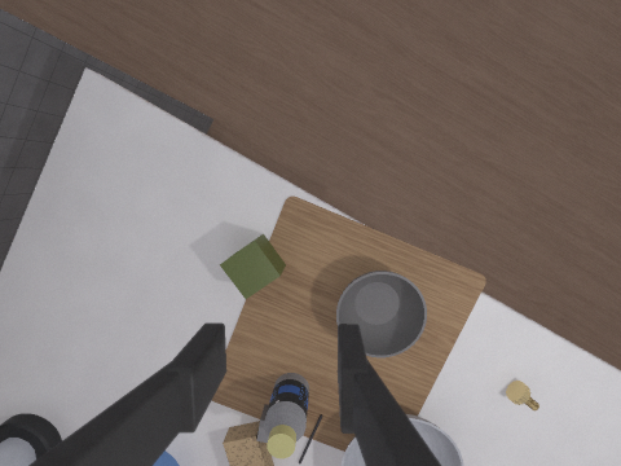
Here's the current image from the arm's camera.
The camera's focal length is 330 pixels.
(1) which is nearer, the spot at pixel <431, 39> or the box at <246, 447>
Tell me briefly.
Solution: The box at <246, 447> is nearer the lens.
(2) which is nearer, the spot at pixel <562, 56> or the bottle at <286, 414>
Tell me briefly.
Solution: The bottle at <286, 414> is nearer the lens.
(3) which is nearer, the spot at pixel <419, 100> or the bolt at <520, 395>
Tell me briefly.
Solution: The bolt at <520, 395> is nearer the lens.
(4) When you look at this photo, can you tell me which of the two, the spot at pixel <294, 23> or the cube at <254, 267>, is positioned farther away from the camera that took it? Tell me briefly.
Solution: It would be the spot at pixel <294, 23>.
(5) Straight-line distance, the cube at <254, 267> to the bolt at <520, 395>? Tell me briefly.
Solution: About 14.5 inches apart.
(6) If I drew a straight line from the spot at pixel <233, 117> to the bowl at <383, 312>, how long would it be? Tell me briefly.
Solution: I get 34.3 inches.
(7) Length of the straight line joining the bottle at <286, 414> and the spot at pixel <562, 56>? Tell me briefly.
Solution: 49.1 inches or so.
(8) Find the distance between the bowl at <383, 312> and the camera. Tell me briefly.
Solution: Depth: 16.6 inches.
